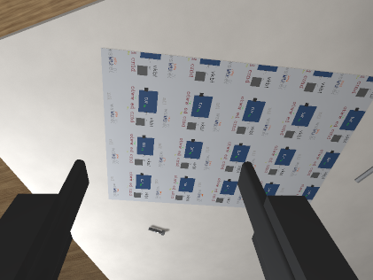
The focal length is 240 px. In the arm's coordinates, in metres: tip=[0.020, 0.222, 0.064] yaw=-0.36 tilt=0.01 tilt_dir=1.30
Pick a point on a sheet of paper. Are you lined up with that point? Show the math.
Sheet of paper: pixel (221, 126)
Spot straight below the gripper: (165, 79)
Error right in the picture ≈ 0.067 m
Error up in the picture ≈ -0.055 m
Picture right, in the arm's axes = (cos(yaw), sin(yaw)) = (cos(-0.36), sin(-0.36)) = (0.936, -0.352)
Picture up, in the arm's axes = (-sin(yaw), cos(yaw)) = (0.352, 0.936)
Move = error right × picture right + error up × picture up = 0.067 × (0.936, -0.352) + (-0.055) × (0.352, 0.936) = (0.043, -0.075) m
New position = tip + move = (0.020, 0.222) + (0.043, -0.075) = (0.063, 0.147) m
Length of the move = √(0.043² + (-0.075)²) = 0.086 m
Lined up (within 0.02 m)? 0.086 ≥ 0.02, so no
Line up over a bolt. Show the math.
Bolt: pixel (157, 230)
Spot straight below the gripper: (165, 79)
Error right in the picture ≈ -0.011 m
Error up in the picture ≈ -0.244 m
Picture right, in the arm's axes = (cos(yaw), sin(yaw)) = (cos(-0.36), sin(-0.36)) = (0.936, -0.352)
Picture up, in the arm's axes = (-sin(yaw), cos(yaw)) = (0.352, 0.936)
Move = error right × picture right + error up × picture up = -0.011 × (0.936, -0.352) + (-0.244) × (0.352, 0.936) = (-0.096, -0.225) m
New position = tip + move = (0.020, 0.222) + (-0.096, -0.225) = (-0.076, -0.003) m
Length of the move = √((-0.096)² + (-0.225)²) = 0.245 m
Lined up to begin with (within 0.02 m)? 0.245 ≥ 0.02, so no
